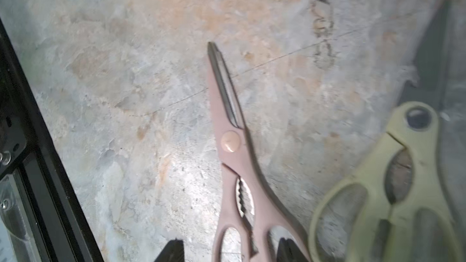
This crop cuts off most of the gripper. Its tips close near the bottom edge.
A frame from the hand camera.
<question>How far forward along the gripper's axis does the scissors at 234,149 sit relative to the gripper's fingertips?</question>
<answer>8.4 cm.</answer>
